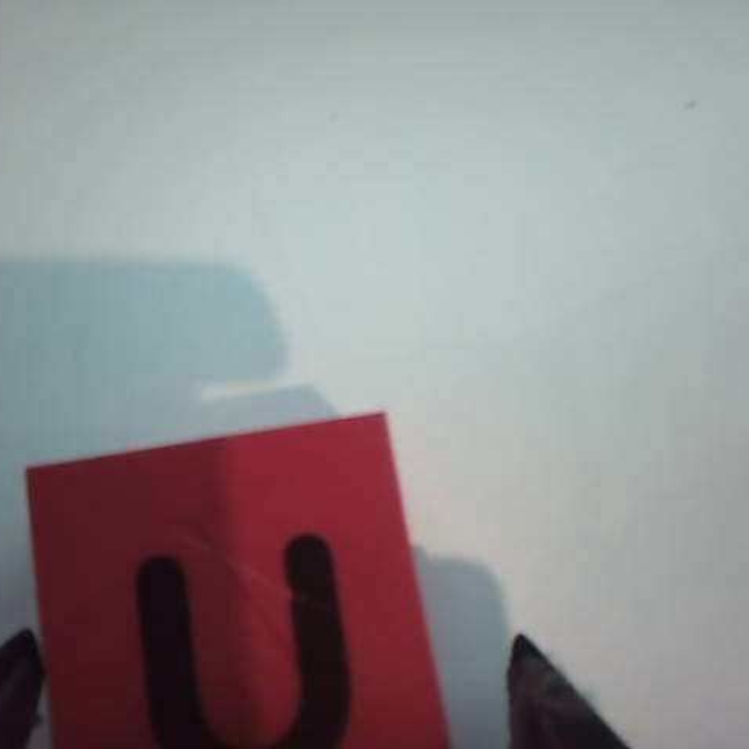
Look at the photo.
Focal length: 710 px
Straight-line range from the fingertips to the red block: 10 mm.
